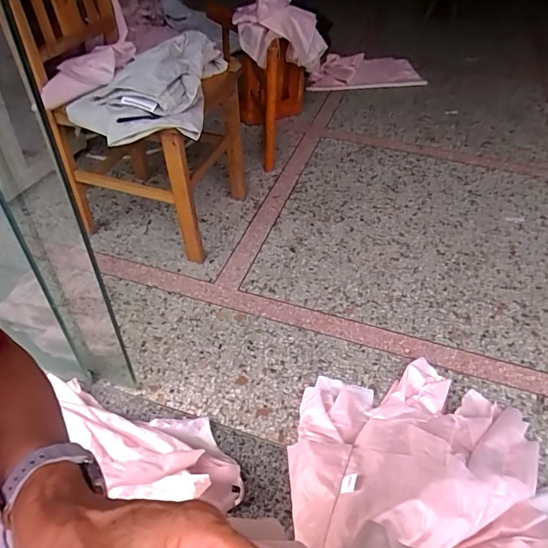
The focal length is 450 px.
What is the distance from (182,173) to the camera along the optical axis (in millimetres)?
1030

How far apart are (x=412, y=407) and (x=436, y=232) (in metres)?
0.607

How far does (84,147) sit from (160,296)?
2.479 feet

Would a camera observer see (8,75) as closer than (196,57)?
No

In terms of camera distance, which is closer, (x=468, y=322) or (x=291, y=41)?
(x=468, y=322)

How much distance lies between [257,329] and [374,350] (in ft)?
0.912

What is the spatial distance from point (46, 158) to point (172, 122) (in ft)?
2.374

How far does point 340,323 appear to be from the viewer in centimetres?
109.1

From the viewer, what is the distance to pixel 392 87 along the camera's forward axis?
1.886 metres

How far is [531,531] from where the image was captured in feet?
2.335

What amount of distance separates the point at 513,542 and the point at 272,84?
1.224 metres

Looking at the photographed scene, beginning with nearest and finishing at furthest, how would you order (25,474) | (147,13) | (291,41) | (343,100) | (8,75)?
(25,474) < (8,75) < (291,41) < (343,100) < (147,13)

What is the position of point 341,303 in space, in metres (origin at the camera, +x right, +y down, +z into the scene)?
(0.172, 0.075, 1.130)

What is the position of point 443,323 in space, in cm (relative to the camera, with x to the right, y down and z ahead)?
(41.5, 12.2, 109.1)

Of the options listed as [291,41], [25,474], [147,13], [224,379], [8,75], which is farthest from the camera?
[147,13]

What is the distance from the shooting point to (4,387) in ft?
1.008

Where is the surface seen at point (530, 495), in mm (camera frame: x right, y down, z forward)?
(444, 384, 771)

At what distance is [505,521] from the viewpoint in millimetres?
726

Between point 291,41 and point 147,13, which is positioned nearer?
point 291,41

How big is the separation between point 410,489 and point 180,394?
0.489 m

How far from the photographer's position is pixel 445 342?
105.6cm

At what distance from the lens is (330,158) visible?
1553 millimetres

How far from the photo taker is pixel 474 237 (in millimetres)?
1306
